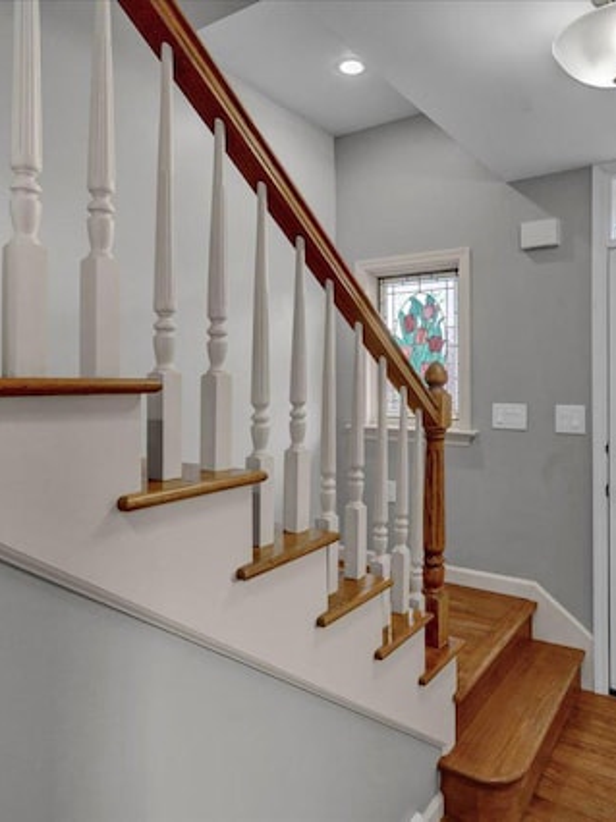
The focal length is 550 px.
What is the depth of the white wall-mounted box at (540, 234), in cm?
268.4
